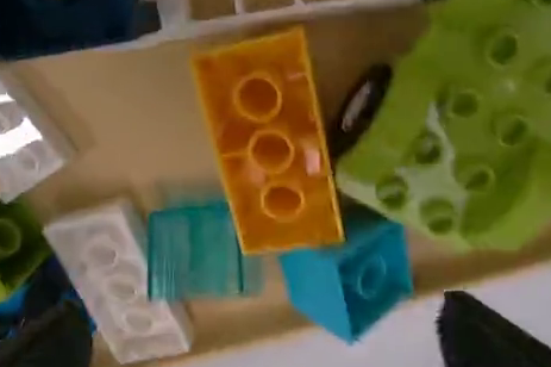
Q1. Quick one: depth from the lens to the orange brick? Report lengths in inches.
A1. The range from the camera to the orange brick is 5.3 inches.

